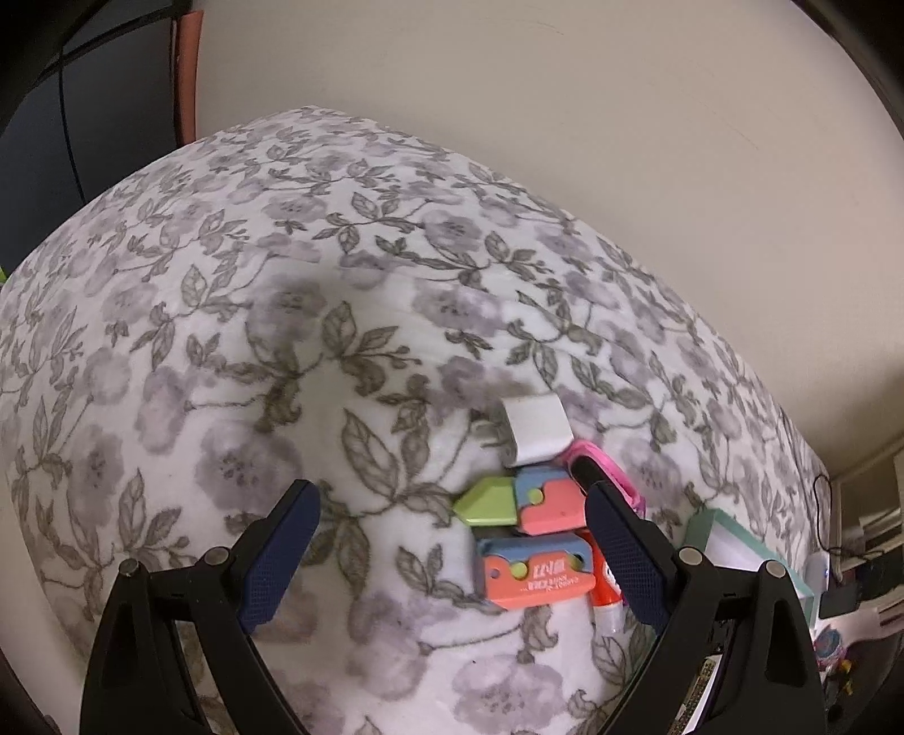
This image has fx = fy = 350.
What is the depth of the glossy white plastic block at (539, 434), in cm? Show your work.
Real size ≈ 4.3 cm
Endpoints: (534, 395), (544, 461)
Apparent size = √((544 - 534)² + (461 - 395)²) = 67 px
Distance = focal length × real size / apparent size = 350 × 4.3 / 67 = 22.5 cm
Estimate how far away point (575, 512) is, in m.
0.192
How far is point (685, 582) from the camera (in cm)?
5.9
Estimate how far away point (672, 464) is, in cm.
25.2
